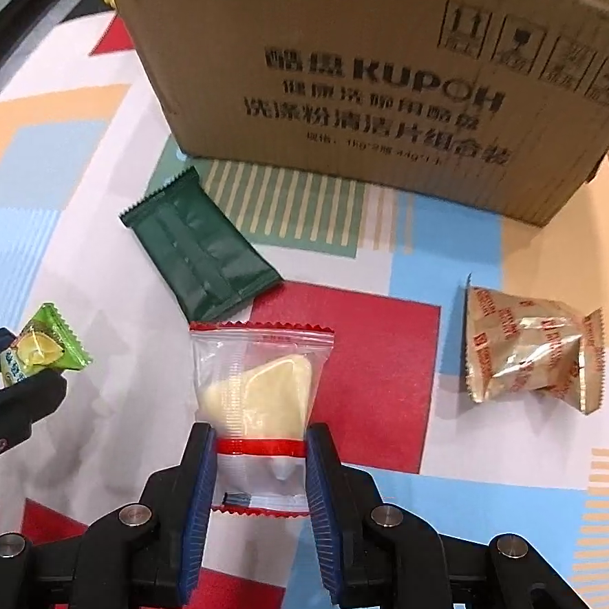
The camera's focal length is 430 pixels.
Q: Which direction, left or right, would a camera pan that heads toward the dark green packet at (209, 265)?
a) left
b) right
A: a)
Q: To set a cup down right next to the dark green packet at (209, 265), which side of the image should it go on, right or left?
a) right
b) left
A: b)
